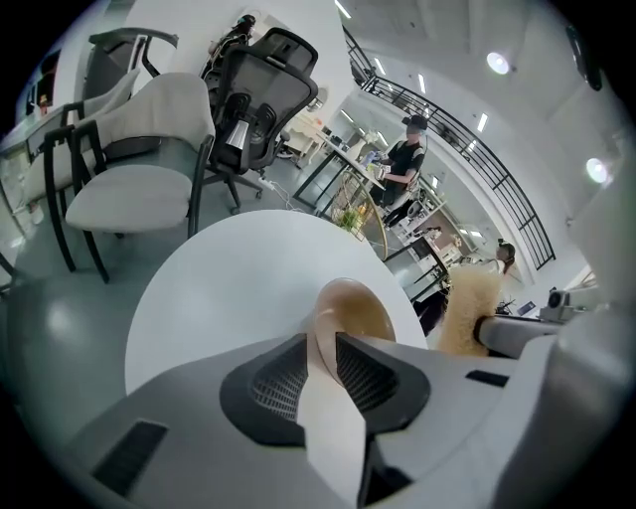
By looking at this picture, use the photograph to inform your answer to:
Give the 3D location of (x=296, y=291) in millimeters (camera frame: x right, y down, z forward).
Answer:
(-30, 43, 186)

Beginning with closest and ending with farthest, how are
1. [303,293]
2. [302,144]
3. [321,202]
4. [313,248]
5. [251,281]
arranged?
[251,281], [303,293], [313,248], [321,202], [302,144]

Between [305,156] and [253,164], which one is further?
[305,156]

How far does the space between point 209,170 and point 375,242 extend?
257.7 cm

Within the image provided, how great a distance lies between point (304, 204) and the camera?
1.782m

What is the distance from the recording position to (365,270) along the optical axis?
31.2 cm

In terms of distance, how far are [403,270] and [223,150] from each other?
3.231 metres

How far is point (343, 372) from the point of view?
9.8cm

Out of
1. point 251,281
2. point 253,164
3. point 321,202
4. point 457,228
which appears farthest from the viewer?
point 457,228

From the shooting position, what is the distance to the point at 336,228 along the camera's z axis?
0.333 metres

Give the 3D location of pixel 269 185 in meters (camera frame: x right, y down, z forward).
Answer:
(-0.559, -0.810, 1.529)

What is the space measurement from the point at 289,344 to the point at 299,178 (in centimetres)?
250.6

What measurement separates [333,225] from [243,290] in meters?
0.245

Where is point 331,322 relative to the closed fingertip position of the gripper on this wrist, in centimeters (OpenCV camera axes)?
(0.5, 2.2, 5.7)

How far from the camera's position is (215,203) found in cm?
96.9

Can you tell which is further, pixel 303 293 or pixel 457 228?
pixel 457 228

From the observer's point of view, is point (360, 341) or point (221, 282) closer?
point (360, 341)

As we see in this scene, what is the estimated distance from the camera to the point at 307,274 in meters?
0.212

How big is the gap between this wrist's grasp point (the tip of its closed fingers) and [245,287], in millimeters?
97

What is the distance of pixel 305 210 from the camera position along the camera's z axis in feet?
5.631

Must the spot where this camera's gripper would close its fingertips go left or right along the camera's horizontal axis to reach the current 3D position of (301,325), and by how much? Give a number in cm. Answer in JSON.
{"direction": "left", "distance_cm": 2.9}

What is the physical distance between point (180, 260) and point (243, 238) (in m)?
0.079

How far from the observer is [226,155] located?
0.716 metres

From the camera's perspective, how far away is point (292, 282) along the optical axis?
190mm

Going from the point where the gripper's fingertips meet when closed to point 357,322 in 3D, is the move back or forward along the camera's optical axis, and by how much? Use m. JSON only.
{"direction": "forward", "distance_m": 0.067}

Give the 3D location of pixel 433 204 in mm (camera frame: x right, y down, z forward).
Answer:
(3179, -1507, 3483)

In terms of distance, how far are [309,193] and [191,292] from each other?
7.089 ft
